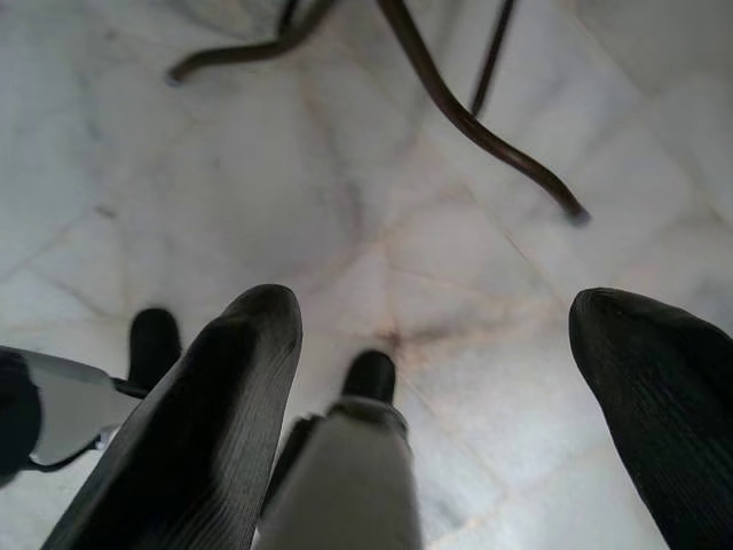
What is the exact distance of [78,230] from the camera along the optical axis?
0.681 metres

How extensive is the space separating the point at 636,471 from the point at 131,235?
719mm

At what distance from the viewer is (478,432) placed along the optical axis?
63.3 cm

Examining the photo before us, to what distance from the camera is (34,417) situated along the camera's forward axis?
0.364 m

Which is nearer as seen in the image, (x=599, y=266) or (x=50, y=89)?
(x=599, y=266)

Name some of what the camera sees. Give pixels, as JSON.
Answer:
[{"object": "pale tiled floor", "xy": [285, 195]}]

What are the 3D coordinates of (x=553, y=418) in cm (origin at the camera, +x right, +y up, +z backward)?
(25.5, -20.3, -63.1)

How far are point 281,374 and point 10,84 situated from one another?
1.027 meters

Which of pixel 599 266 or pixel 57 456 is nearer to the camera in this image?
pixel 57 456

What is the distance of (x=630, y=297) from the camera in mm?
86

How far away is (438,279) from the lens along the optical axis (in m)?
0.651

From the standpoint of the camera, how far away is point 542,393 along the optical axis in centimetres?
63.5

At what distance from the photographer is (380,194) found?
66.4cm

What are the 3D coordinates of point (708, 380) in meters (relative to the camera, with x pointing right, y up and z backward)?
(0.045, -0.015, -0.061)

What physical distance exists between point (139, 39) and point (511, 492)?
37.76 inches

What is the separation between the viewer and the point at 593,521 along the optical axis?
62.0 cm

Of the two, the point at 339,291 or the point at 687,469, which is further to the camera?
the point at 339,291

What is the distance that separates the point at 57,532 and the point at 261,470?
1.09 inches
